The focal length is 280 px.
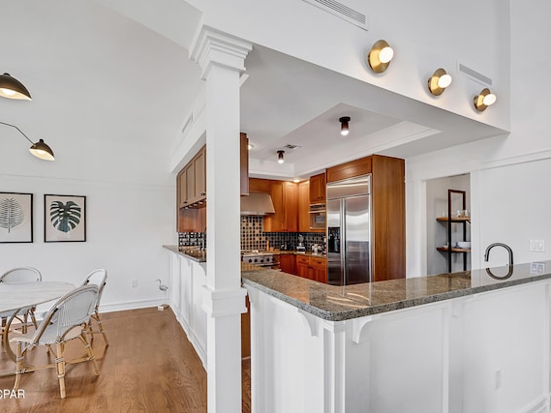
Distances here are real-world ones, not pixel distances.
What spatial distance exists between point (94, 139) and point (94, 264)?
1848mm

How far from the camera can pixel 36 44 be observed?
208 centimetres

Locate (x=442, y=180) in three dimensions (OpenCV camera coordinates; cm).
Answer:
(254, -40, 445)

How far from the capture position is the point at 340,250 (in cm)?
421

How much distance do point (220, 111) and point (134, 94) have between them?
196 centimetres

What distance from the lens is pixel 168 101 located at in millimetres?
2987

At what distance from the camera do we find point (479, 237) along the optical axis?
317 cm

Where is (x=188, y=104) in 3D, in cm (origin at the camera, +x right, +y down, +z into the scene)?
(-95, -110, 305)

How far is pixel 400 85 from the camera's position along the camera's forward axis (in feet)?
6.55

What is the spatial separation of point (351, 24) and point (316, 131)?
1.73 meters

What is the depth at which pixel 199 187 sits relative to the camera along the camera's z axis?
3114 mm

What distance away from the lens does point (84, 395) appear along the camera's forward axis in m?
2.18

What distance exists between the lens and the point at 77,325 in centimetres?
242

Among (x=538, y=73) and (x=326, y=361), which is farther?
(x=538, y=73)

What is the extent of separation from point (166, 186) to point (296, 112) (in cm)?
311

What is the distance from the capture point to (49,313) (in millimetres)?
2163

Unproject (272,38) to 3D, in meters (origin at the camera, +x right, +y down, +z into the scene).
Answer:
(-0.02, -0.88, 1.50)

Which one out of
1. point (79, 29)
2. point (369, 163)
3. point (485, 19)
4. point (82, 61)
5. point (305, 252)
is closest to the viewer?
point (79, 29)

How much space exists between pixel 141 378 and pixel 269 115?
2532 millimetres

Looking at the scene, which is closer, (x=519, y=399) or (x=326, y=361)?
(x=326, y=361)

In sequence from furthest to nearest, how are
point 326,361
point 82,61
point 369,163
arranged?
point 369,163
point 82,61
point 326,361

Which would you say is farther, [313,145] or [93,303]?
[313,145]

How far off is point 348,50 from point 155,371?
9.85ft
